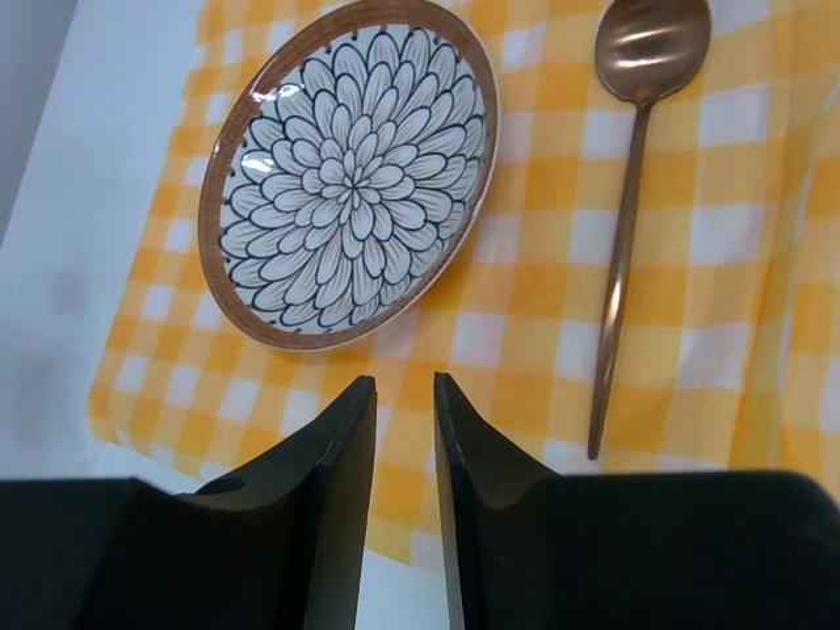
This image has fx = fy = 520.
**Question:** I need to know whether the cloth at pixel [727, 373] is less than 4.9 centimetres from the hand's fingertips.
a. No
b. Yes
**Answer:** a

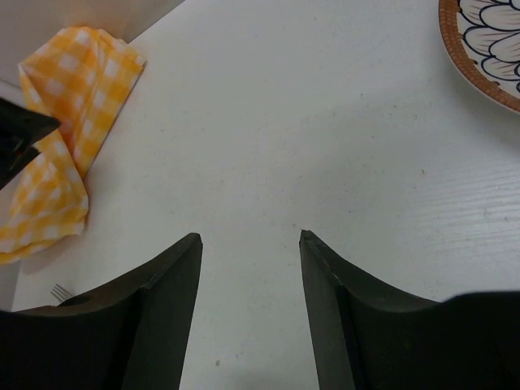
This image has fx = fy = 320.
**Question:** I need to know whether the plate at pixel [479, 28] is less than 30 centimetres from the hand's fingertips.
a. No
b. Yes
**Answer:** b

